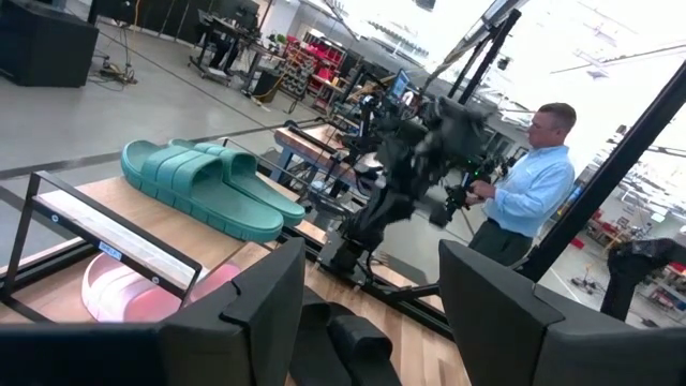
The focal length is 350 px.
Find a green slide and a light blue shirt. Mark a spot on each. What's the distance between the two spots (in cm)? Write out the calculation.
Green slide: at (175, 173), depth ≈ 46.8 cm
Light blue shirt: at (534, 188), depth ≈ 180.5 cm
Difference in the image plane ≈ 121.8 cm
Depth difference = 180.5 − 46.8 = 133.7 cm
Straight-line distance = √(difference in the image plane² + depth difference²) = √(121.8² + 133.7²) = 180.9 cm
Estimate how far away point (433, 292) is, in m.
0.795
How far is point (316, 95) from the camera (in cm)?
498.9
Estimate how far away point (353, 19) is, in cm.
470.1
